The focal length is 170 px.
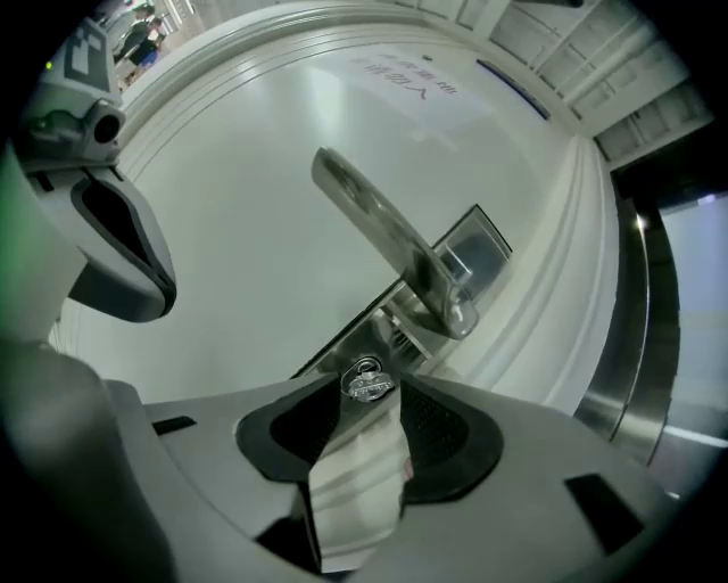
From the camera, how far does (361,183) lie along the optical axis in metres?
0.078

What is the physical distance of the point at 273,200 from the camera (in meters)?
0.143

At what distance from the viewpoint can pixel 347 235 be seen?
14.8cm

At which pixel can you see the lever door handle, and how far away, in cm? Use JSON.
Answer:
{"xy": [380, 228], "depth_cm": 8.3}

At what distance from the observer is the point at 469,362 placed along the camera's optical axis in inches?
4.92

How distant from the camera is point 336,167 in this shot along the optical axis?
7.7 cm

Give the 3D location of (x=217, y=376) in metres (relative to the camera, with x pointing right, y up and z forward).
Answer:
(-0.145, -0.083, 0.127)

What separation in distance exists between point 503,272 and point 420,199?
11.8cm

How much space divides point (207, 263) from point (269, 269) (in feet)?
0.234

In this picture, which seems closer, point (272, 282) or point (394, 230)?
point (394, 230)

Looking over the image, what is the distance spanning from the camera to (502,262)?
15.6 cm

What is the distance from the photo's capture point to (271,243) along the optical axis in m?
0.142

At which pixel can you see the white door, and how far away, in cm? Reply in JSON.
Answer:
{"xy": [272, 228], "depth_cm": 14.2}

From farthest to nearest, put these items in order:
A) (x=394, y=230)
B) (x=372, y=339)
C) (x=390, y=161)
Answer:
(x=390, y=161) > (x=372, y=339) > (x=394, y=230)

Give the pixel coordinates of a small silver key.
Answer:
(366, 384)

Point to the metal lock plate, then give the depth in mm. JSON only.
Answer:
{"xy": [399, 334], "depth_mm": 135}

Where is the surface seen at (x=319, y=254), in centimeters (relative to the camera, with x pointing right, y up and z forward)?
(-4.1, 3.2, 14.5)

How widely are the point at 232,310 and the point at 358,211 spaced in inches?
5.59

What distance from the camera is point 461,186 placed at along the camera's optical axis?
0.530 feet

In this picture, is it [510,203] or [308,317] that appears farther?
[510,203]

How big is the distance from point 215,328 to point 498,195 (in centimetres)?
34.7
